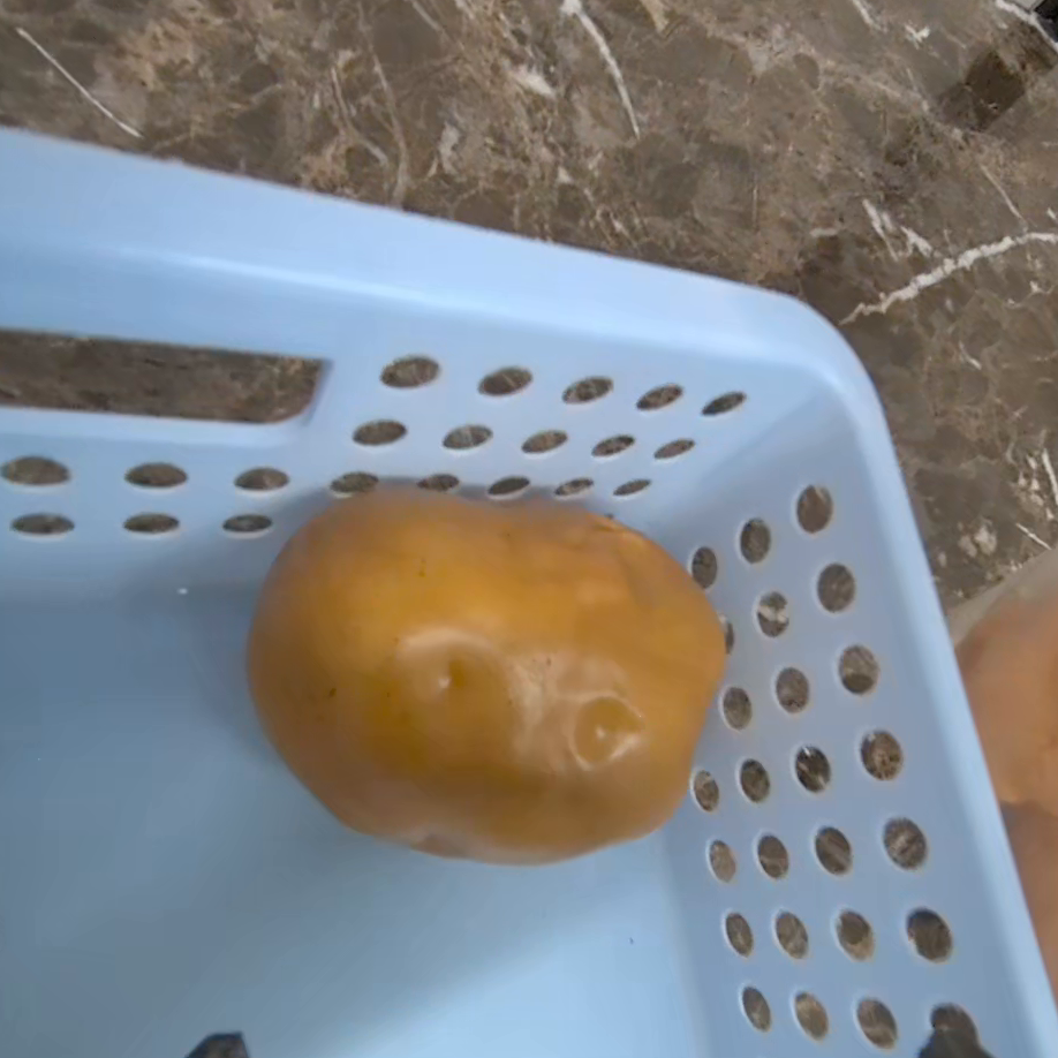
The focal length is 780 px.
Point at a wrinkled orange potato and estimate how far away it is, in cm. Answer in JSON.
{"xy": [483, 649], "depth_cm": 11.9}
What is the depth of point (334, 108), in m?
0.197
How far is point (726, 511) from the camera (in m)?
0.163
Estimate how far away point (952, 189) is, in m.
0.373
